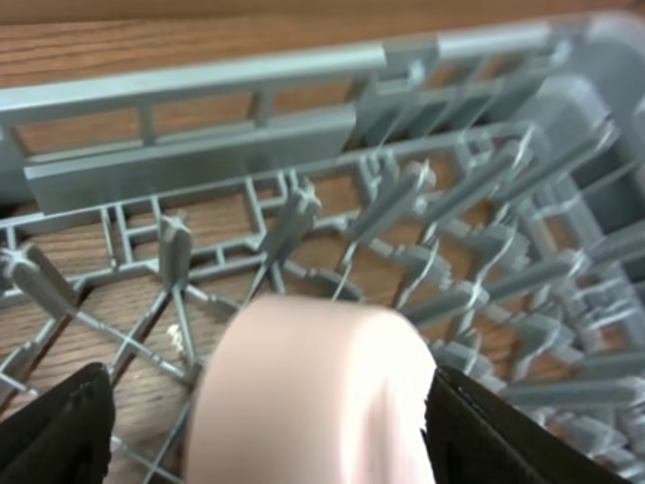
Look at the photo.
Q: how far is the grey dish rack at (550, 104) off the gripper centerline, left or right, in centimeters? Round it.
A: Right by 17cm
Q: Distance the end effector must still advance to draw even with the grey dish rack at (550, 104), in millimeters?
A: 219mm
